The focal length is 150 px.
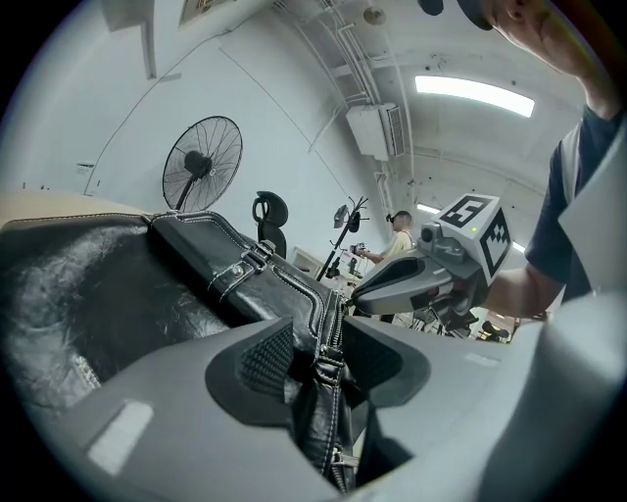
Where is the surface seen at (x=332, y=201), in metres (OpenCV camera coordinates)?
(0.323, -0.836, 2.632)

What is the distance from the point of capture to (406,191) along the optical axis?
3210mm

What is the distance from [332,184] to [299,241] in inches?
45.59

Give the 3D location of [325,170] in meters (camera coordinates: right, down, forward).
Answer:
(0.173, -1.239, 2.216)

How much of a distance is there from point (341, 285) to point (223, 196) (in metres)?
2.563

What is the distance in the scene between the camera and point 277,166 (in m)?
1.626

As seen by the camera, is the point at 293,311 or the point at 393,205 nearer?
the point at 293,311

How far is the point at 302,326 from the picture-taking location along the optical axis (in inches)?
4.38

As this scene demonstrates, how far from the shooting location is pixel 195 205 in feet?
3.140

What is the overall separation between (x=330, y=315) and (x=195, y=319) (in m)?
0.123

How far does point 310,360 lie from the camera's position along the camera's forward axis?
96mm

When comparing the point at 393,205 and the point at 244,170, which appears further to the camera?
the point at 393,205

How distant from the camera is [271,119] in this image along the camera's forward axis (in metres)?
1.312

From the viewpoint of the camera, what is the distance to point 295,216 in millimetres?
2149

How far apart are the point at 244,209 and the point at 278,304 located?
168.5cm

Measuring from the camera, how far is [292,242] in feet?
7.558
